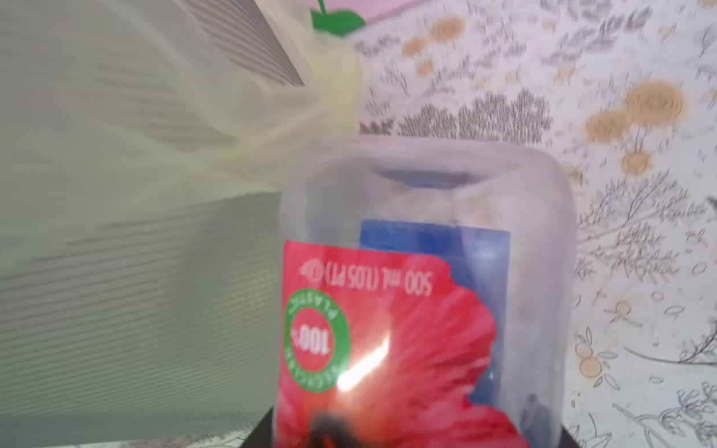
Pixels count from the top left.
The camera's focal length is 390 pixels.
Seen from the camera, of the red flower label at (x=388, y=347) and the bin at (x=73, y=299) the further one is the bin.
